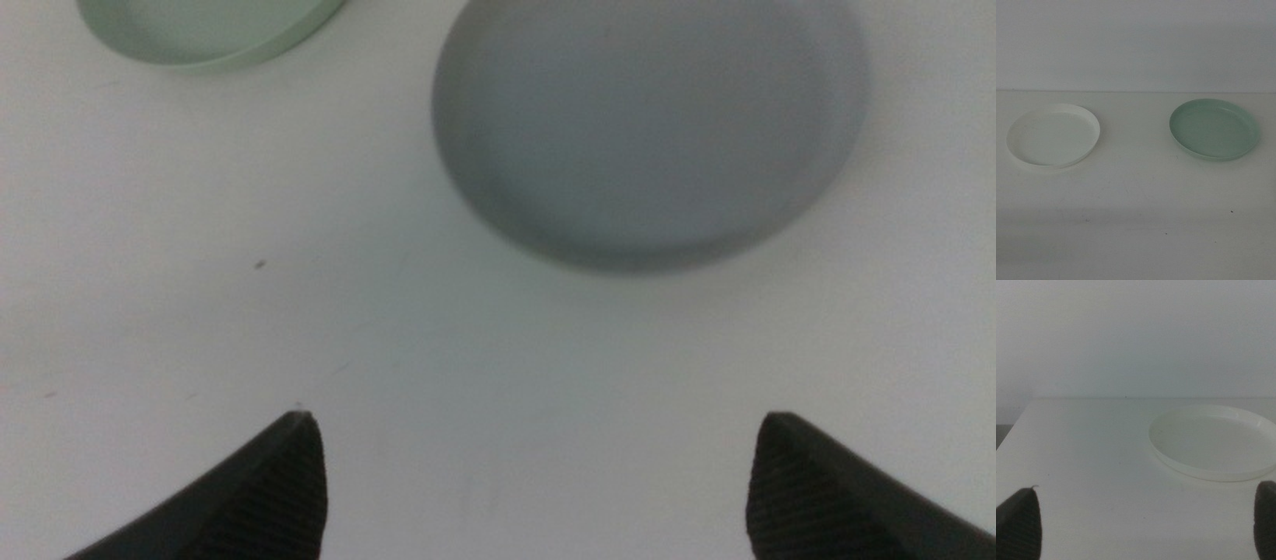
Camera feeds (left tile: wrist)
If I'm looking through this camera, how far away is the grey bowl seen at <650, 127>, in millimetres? approximately 314 millimetres
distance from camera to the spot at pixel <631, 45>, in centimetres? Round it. approximately 33 centimetres
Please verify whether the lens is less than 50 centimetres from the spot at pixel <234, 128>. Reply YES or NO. YES
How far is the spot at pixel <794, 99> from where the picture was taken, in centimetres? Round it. approximately 30 centimetres
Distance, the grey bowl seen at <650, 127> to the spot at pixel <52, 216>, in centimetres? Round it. approximately 31 centimetres
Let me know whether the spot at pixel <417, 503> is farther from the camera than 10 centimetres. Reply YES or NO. YES
